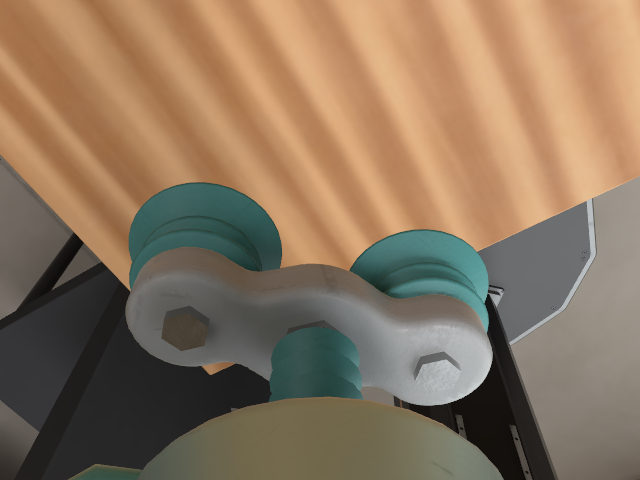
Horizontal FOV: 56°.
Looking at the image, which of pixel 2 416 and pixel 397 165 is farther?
pixel 2 416

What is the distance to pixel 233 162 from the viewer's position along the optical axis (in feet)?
1.609

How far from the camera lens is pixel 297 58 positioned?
0.445 metres

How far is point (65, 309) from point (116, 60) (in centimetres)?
66.5

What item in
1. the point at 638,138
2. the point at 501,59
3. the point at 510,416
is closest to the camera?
the point at 501,59

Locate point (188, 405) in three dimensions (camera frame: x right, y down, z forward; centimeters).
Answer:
(-18.4, 23.1, 83.8)

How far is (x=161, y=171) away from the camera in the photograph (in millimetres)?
497

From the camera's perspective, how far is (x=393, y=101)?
46.0cm

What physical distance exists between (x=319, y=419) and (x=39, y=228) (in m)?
1.631

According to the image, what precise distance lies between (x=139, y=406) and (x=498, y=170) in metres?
0.526

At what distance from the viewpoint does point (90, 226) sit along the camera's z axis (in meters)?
0.526

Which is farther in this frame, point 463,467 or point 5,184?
point 5,184

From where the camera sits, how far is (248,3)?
1.397ft

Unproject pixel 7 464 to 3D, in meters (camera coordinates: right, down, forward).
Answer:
(-1.054, 0.757, 2.023)

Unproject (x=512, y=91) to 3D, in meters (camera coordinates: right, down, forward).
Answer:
(0.145, -0.112, 0.453)

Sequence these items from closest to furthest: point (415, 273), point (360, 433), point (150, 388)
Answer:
point (360, 433) < point (415, 273) < point (150, 388)

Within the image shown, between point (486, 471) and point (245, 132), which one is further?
point (245, 132)

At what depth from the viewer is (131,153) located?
19.24 inches

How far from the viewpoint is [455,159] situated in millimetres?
484

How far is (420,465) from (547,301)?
1.324m

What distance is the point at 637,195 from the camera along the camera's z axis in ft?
4.707

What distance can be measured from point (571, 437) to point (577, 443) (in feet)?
0.120

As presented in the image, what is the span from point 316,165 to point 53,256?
1.293m
